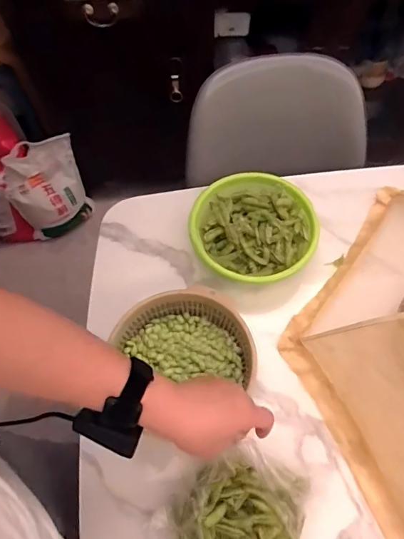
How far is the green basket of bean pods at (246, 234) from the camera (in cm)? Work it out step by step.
Edge pixels: (188, 228), (319, 228)
Actual size: about 21.6 cm
Apparent size = 319 - 188 = 131 px
Focal length: about 410 px
Distance from the camera = focal length * actual size / apparent size = 410 * 21.6 / 131 = 67.6 cm
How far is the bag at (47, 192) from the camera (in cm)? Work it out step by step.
Edge pixels: (23, 141), (55, 237)
Actual size: about 37.8 cm
Apparent size = sqrt((55 - 23)^2 + (237 - 141)^2) = 101 px
Distance from the camera = focal length * actual size / apparent size = 410 * 37.8 / 101 = 153.4 cm
